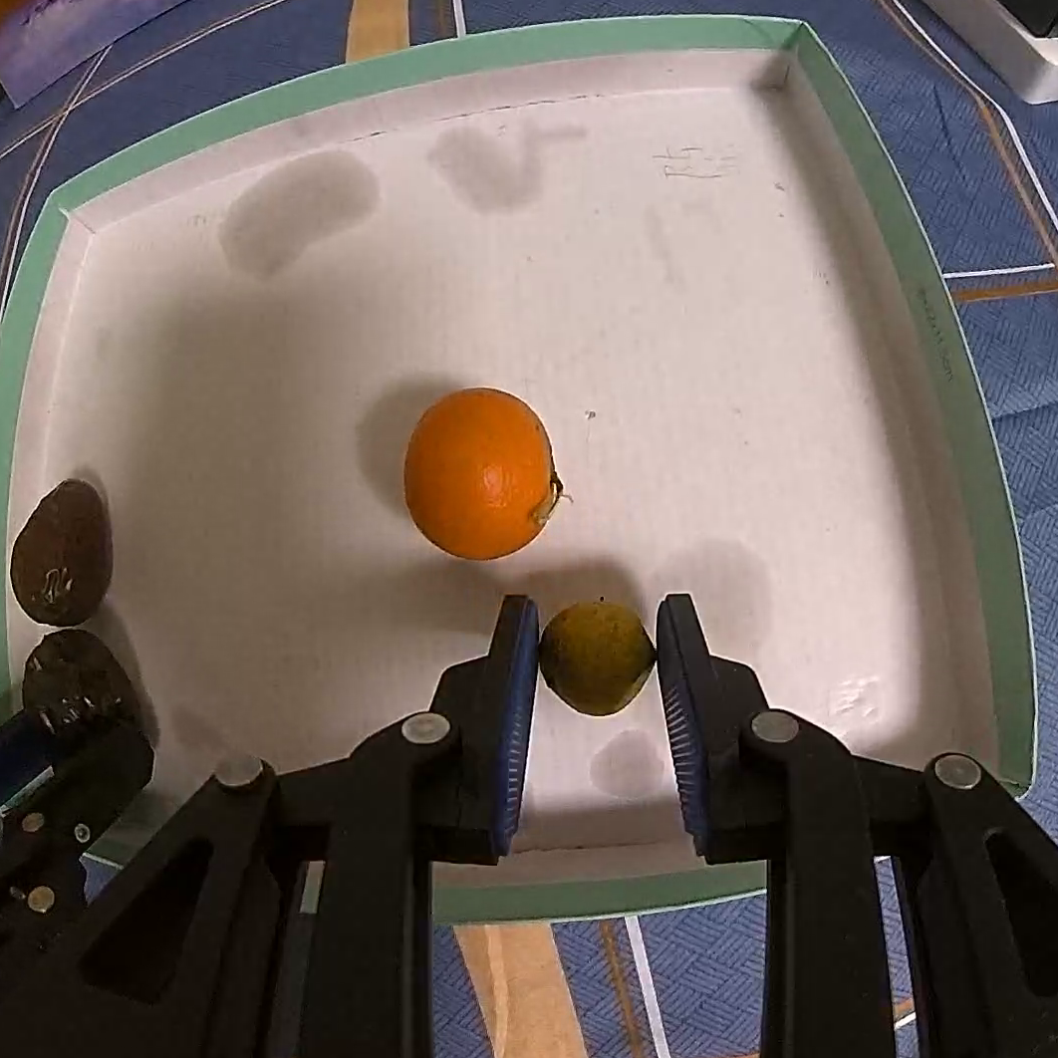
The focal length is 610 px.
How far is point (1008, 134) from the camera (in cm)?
16.9
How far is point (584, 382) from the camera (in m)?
0.151
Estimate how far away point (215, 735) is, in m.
0.129
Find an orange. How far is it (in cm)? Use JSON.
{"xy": [479, 461], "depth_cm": 11.3}
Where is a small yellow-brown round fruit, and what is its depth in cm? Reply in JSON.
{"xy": [595, 655], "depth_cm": 11.0}
